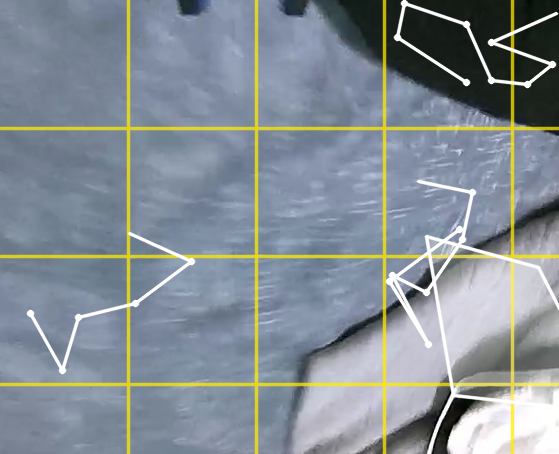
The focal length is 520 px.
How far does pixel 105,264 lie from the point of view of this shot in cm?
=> Around 24.3 centimetres.
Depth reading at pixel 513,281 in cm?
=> That's 28.8 centimetres.
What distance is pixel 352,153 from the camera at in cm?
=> Roughly 22.2 centimetres.
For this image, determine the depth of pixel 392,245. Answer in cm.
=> Maybe 27.1 centimetres.
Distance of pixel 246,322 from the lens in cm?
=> Its depth is about 29.5 centimetres.
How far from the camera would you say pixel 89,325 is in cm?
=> Roughly 27.5 centimetres.
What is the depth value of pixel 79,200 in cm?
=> The camera is 21.3 centimetres from pixel 79,200.
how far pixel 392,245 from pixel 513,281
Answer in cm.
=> ~8.5 centimetres
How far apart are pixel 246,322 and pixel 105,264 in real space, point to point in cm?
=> It comes to 9.0 centimetres.
